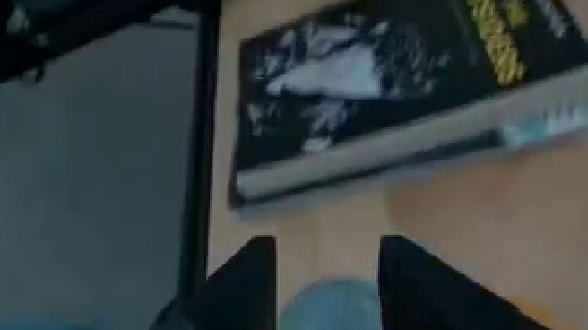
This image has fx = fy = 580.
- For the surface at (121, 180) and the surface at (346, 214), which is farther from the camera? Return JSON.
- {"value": "surface at (121, 180)"}
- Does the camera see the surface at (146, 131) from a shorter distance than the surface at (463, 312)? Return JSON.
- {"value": false}
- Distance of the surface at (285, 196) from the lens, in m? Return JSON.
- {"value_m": 0.362}
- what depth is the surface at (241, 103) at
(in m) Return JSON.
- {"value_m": 0.400}
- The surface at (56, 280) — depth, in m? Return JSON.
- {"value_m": 1.490}
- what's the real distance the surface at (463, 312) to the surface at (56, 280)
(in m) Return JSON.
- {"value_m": 1.581}
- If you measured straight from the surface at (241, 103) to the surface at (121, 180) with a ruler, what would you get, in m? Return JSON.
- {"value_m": 1.288}
